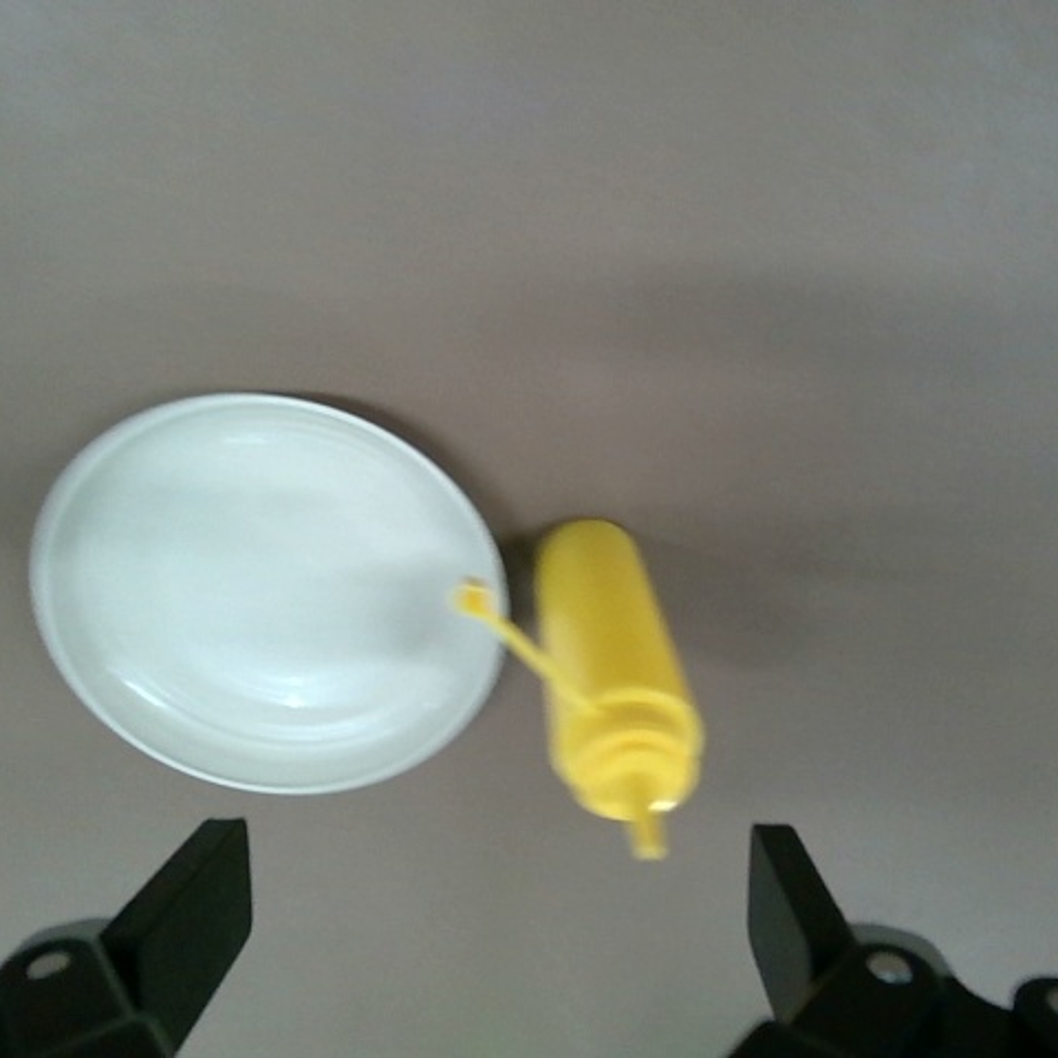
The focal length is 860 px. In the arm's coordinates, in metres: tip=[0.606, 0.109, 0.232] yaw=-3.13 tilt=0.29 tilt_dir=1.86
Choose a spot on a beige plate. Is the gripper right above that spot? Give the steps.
Beige plate: pixel (263, 587)
Going straight down, the gripper lands at: (491, 463)
Offset right in the picture ≈ -0.108 m
Offset up in the picture ≈ -0.055 m
Picture right, in the arm's axes = (cos(yaw), sin(yaw)) = (cos(-3.13), sin(-3.13)) = (-1.000, -0.012)
Picture up, in the arm's axes = (-sin(yaw), cos(yaw)) = (0.012, -1.000)
Move = offset right * picture right + offset up * picture up = -0.108 * (-1.000, -0.012) + (-0.055) * (0.012, -1.000) = (0.107, 0.056) m
Goal = tip + move = (0.606, 0.109) + (0.107, 0.056) = (0.713, 0.165) m
Distance to move = sqrt(0.107^2 + 0.056^2) = 0.121 m
Lined up (within 0.02 m)? 0.121 >= 0.02, so no
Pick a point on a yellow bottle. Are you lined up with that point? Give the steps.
Yellow bottle: pixel (613, 673)
Going straight down, the gripper lands at: (491, 463)
Offset right in the picture ≈ 0.038 m
Offset up in the picture ≈ -0.037 m
Picture right, in the arm's axes = (cos(yaw), sin(yaw)) = (cos(-3.13), sin(-3.13)) = (-1.000, -0.012)
Picture up, in the arm's axes = (-sin(yaw), cos(yaw)) = (0.012, -1.000)
Move = offset right * picture right + offset up * picture up = 0.038 * (-1.000, -0.012) + (-0.037) * (0.012, -1.000) = (-0.038, 0.037) m
Goal = tip + move = (0.606, 0.109) + (-0.038, 0.037) = (0.568, 0.146) m
Distance to move = sqrt((-0.038)^2 + 0.037^2) = 0.053 m
Lined up (within 0.02 m)? 0.053 >= 0.02, so no
